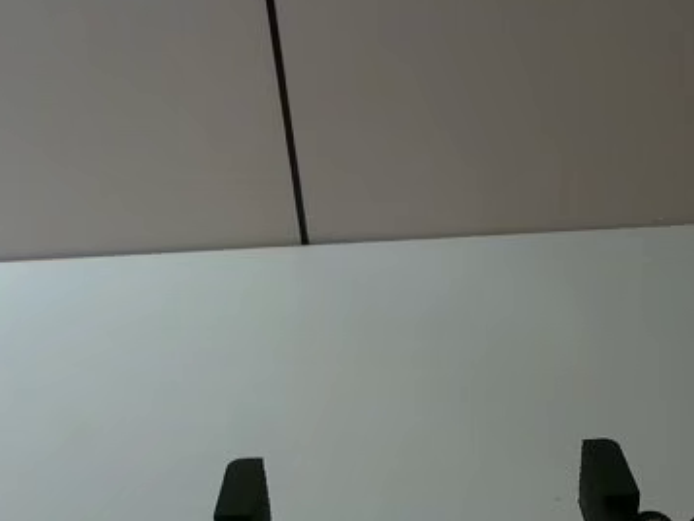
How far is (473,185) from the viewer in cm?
46.5

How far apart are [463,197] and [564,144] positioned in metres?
0.069

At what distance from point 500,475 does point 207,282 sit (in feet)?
0.708

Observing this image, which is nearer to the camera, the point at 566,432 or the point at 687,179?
the point at 566,432

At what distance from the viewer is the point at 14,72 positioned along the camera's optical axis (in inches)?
16.92

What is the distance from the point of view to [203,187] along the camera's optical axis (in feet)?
1.554

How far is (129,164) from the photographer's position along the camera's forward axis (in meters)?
0.465

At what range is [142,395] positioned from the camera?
41.3cm

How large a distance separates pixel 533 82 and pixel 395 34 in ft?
0.270

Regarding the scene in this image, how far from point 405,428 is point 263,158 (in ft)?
0.596

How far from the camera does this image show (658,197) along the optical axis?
0.466 meters

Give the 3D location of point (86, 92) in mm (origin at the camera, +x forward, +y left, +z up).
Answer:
(436, 144, 94)

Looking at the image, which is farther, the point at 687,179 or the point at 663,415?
the point at 687,179

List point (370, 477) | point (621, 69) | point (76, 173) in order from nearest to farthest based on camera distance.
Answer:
point (370, 477)
point (621, 69)
point (76, 173)

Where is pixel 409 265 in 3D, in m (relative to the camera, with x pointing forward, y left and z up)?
(0.471, -0.039, -0.003)

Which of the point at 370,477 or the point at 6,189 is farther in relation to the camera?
the point at 6,189

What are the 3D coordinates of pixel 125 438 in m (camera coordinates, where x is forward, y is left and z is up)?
(0.393, 0.110, -0.089)

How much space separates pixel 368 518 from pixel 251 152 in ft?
0.723

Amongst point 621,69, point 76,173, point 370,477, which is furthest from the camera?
point 76,173

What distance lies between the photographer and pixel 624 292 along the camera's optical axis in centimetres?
43.7

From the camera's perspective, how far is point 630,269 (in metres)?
0.450

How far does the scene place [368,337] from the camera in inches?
16.92

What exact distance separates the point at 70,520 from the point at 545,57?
33.2cm
